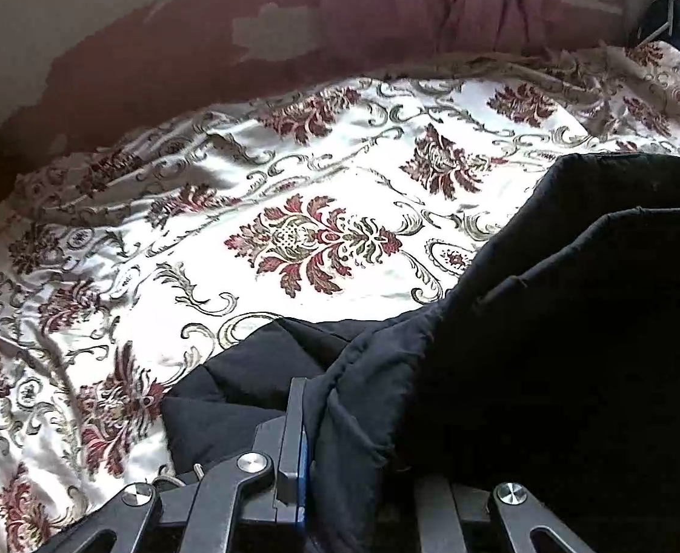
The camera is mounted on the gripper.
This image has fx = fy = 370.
Does this frame include the flowered bedspread? Format: JSON -> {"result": true}
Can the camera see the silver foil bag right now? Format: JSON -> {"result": false}
Next, the distance between the spot at (200, 276) and the spot at (480, 225). Give it in inches. Round it. Format: JSON -> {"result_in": 13}
The spot at (261, 384) and the spot at (233, 378): distance in inches? Round it. Format: JSON -> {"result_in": 1}
